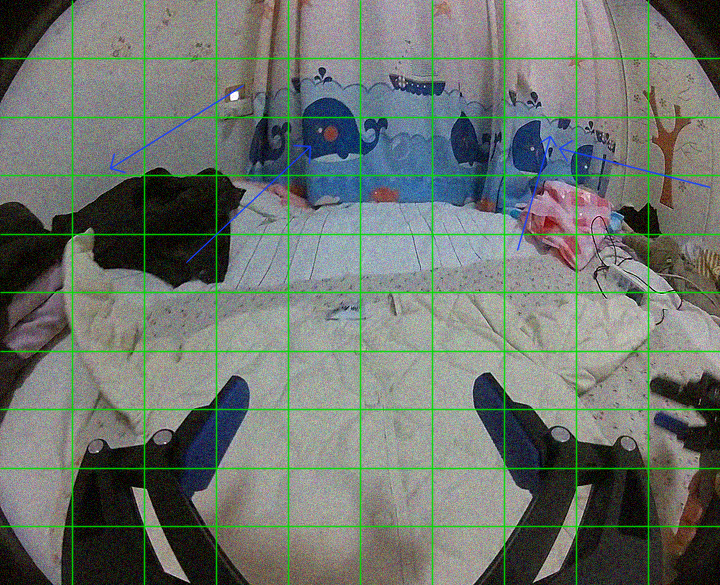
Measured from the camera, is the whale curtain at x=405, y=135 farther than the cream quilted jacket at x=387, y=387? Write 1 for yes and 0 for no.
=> 1
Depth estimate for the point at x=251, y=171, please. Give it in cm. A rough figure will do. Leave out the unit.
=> 84
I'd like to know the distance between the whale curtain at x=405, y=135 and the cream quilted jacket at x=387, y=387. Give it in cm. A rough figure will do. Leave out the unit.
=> 84
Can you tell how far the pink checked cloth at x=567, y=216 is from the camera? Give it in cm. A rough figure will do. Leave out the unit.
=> 64
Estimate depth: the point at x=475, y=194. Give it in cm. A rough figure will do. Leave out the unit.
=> 94
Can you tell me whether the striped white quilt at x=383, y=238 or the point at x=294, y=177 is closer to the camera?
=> striped white quilt at x=383, y=238
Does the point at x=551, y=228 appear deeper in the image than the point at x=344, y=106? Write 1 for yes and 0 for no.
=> 0
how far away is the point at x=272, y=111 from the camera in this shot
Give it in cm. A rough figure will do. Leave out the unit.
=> 75
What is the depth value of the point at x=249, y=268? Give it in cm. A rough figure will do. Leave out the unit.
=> 59
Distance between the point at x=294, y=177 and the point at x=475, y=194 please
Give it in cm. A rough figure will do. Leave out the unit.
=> 68
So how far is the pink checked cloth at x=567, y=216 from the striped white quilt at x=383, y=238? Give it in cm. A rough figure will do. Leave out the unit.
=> 58
